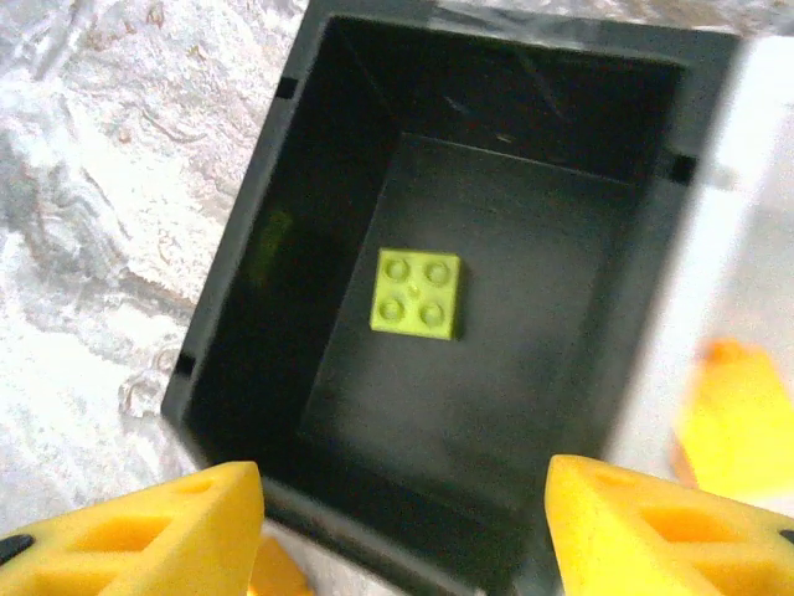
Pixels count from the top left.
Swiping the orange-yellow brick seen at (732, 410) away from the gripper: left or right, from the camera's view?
right
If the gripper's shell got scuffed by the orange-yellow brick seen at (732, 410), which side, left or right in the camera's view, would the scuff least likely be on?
left
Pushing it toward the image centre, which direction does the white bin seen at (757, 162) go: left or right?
left
